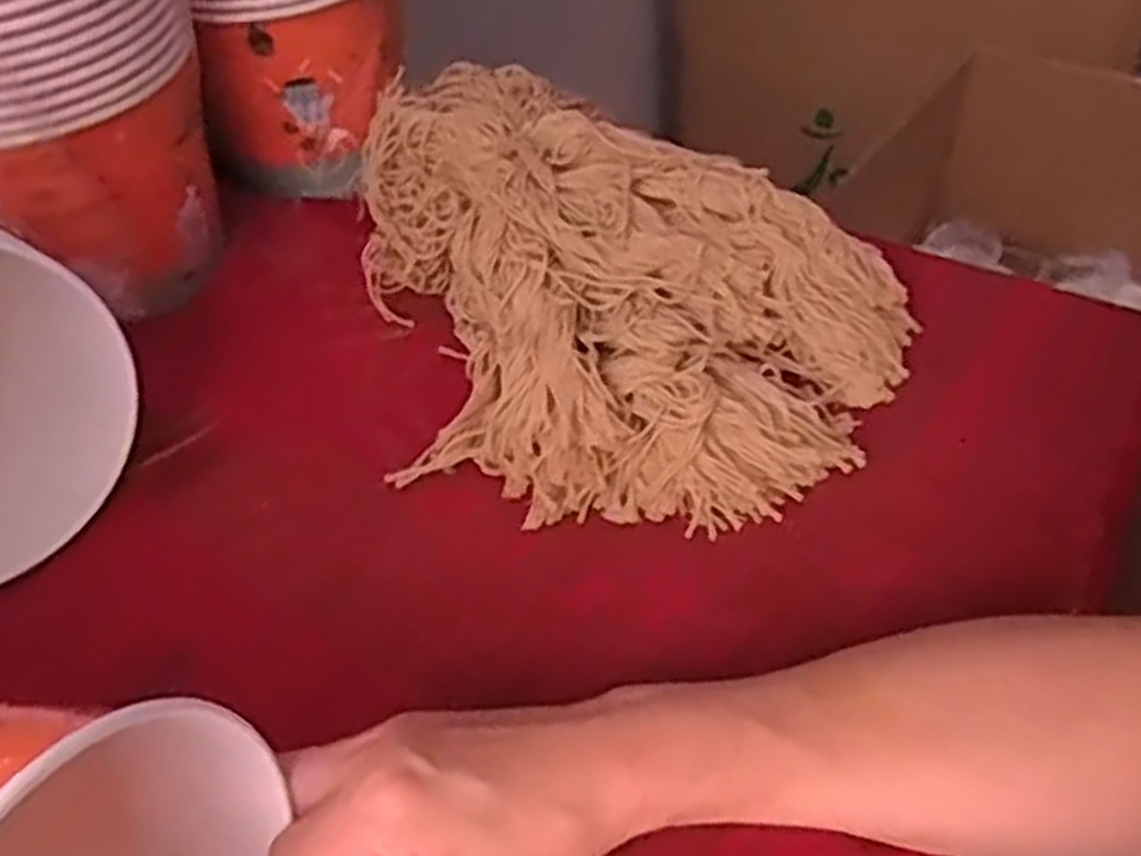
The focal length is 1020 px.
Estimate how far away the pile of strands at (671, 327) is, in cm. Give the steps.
Edge pixels: (367, 291), (907, 291)
Actual span ~ 28.9 cm
Span in the image = 907 - 367 = 540 px
Distance from the camera = focal length * actual span / span in the image = 1020 * 28.9 / 540 = 54.6 cm
